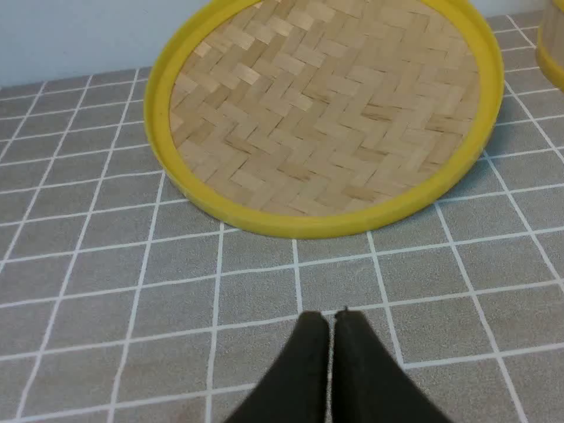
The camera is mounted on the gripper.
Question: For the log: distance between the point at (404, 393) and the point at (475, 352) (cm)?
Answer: 20.2 cm

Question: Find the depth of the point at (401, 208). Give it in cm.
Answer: 32.8 cm

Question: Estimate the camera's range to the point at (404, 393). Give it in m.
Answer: 0.080 m

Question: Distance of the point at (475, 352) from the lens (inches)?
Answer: 10.3 in

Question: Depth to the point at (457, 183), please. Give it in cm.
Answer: 35.9 cm

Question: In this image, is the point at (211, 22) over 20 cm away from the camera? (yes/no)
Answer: Yes

